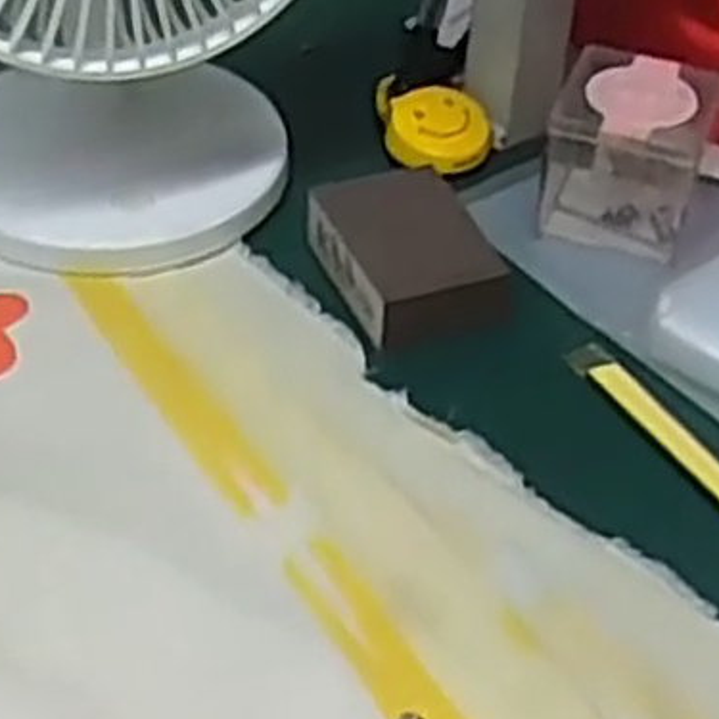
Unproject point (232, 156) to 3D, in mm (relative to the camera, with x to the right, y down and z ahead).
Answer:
(-50, -80, 558)

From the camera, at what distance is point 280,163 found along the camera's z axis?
0.555m

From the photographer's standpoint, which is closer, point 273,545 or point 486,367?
point 273,545

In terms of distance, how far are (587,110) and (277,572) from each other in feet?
0.687

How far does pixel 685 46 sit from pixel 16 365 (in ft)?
0.933

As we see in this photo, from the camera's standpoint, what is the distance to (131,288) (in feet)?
1.661

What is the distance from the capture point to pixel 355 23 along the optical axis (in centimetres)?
64.8

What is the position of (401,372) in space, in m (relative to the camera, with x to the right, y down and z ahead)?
(0.014, 0.004, 0.484)

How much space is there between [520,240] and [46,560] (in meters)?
0.226

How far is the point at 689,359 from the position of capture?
48.6cm

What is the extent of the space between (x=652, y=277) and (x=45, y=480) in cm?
23.1

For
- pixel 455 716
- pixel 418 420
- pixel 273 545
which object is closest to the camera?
pixel 455 716

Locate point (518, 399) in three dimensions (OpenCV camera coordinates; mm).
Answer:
(53, 13, 475)

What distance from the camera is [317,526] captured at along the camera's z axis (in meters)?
0.429

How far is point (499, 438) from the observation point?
0.464m

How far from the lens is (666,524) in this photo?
0.439 metres

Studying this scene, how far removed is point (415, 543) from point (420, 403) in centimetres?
6.3

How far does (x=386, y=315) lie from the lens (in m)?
0.488

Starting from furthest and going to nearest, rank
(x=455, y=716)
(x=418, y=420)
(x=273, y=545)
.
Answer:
(x=418, y=420), (x=273, y=545), (x=455, y=716)

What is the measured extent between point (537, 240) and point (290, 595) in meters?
0.199

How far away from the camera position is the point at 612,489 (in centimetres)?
45.0

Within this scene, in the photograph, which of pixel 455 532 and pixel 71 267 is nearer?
pixel 455 532

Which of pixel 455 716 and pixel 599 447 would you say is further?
pixel 599 447
